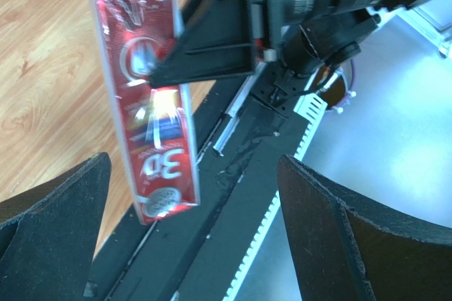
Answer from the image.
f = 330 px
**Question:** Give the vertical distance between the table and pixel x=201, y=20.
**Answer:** 22.2 cm

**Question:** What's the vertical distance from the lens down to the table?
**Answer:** 41.3 cm

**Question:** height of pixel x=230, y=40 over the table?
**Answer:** 21.3 cm

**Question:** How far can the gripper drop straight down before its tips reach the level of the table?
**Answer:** 27.2 cm

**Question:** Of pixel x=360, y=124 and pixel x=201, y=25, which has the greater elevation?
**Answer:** Pixel x=201, y=25

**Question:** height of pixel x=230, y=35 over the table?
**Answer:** 21.6 cm

